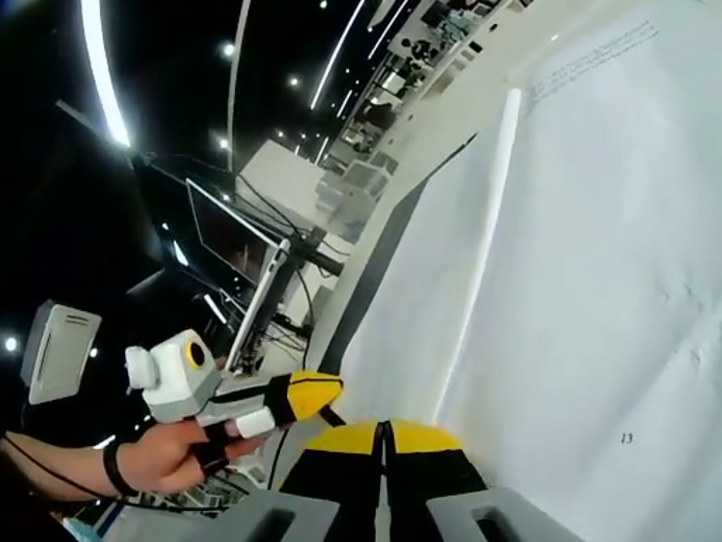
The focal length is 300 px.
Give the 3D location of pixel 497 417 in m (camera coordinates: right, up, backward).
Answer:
(0.043, -0.046, -0.079)

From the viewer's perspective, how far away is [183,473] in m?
0.197

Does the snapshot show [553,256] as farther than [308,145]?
No

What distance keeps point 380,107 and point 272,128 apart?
1.853m

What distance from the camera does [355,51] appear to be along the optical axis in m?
4.169

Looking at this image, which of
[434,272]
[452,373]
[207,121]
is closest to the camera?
[452,373]

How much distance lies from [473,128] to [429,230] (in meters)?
0.165

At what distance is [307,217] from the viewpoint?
4329 millimetres

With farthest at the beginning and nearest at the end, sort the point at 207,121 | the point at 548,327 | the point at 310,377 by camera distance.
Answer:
1. the point at 207,121
2. the point at 310,377
3. the point at 548,327

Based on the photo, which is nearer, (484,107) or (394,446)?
(394,446)

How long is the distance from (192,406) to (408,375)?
0.183 meters

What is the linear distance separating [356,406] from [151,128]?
360.1 cm

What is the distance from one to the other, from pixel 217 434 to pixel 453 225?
264 millimetres

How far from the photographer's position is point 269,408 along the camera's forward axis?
0.224m

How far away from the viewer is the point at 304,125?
15.434ft

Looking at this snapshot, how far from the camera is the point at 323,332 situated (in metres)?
0.474

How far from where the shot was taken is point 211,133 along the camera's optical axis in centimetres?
333.1

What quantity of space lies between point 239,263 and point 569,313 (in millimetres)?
774

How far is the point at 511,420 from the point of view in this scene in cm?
7.2

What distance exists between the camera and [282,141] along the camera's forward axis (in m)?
4.717

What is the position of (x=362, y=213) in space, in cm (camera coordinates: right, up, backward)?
(1.5, 76.1, -386.7)

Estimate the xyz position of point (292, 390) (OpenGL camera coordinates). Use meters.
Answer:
(-0.061, -0.102, -0.237)
